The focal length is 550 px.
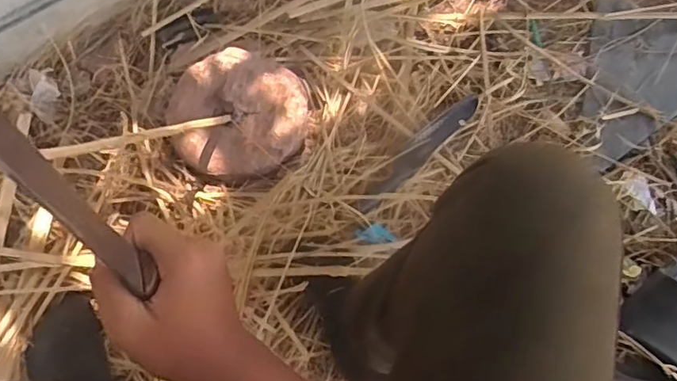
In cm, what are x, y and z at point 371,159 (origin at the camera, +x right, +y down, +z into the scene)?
(5.3, -5.1, 89.4)

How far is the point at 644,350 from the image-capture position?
0.69 meters

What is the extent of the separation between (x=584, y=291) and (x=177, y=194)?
63.5 cm

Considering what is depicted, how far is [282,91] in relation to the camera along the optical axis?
850 millimetres

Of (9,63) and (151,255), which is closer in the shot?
(151,255)

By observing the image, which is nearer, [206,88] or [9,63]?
[206,88]

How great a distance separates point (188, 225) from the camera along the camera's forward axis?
0.82 metres

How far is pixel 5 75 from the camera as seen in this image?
927 millimetres

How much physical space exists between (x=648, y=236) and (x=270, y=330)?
57.9cm

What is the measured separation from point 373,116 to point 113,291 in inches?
25.05

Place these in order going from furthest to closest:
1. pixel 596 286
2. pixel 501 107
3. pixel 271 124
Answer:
pixel 501 107, pixel 271 124, pixel 596 286

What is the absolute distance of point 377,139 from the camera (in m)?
0.91

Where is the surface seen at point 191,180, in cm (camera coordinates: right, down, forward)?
(-22.8, -1.7, 86.5)

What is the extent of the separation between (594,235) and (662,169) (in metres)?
0.59

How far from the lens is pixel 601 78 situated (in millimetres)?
955

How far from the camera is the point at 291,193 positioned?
0.86 metres

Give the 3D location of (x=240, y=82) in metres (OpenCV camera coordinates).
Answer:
(-0.153, -0.169, 0.857)

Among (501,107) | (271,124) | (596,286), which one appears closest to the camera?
(596,286)

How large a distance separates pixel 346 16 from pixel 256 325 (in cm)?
56.5

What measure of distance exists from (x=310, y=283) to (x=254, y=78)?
1.081 feet

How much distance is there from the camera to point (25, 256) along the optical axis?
2.764 ft

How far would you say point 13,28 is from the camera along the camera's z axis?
2.968 feet
